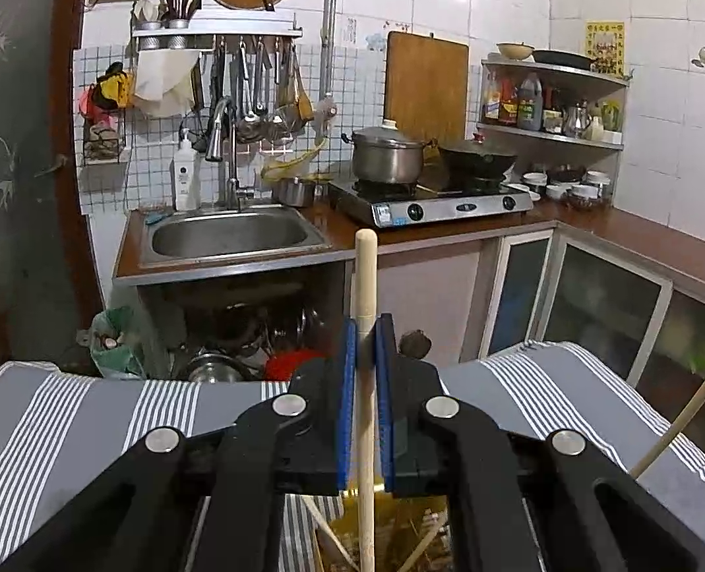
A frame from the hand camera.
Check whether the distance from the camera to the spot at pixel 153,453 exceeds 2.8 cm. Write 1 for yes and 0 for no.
1
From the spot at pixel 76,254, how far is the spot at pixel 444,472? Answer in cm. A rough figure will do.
162 cm
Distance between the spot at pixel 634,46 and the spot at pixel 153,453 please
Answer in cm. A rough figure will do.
221 cm
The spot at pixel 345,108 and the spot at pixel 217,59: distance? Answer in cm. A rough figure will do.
56 cm
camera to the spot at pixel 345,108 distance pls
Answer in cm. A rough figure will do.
150 cm
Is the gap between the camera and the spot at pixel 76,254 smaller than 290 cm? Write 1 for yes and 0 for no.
1
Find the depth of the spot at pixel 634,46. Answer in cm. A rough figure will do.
134 cm
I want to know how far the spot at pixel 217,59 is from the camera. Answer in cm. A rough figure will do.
115 cm
